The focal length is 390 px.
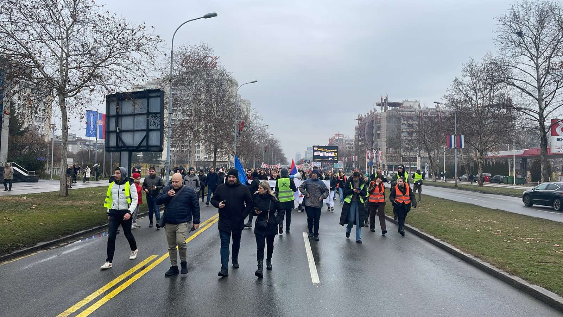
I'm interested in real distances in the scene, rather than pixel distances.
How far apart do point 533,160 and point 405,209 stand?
55.6m

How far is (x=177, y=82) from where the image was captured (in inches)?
1484

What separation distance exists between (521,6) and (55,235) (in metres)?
35.4

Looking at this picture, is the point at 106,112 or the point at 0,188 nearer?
the point at 106,112

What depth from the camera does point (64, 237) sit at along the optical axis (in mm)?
9977

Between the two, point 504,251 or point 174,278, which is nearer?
point 174,278

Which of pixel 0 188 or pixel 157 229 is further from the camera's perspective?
pixel 0 188

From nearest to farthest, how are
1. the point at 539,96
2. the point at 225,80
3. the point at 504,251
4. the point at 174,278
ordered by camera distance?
the point at 174,278 < the point at 504,251 < the point at 539,96 < the point at 225,80

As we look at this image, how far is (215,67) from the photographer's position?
3975 centimetres

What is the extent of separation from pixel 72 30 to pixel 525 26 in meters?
32.3

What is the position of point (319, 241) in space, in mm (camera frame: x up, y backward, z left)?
(-2090, -9766, -963)

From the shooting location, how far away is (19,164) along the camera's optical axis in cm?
4088

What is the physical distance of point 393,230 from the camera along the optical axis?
12.2 metres

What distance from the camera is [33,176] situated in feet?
123

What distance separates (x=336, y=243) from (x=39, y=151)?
57707 mm

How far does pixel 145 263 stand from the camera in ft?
23.9

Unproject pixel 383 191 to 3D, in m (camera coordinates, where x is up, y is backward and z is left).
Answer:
(-0.95, -11.13, -2.92)

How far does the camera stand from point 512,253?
27.0ft

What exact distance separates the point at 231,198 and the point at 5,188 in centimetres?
2270

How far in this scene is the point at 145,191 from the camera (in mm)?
11500

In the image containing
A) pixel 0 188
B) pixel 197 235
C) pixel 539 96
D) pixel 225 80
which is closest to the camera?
pixel 197 235

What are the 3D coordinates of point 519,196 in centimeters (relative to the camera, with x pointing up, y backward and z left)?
(-291, -2981, -1836)

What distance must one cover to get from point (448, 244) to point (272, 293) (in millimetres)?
5653
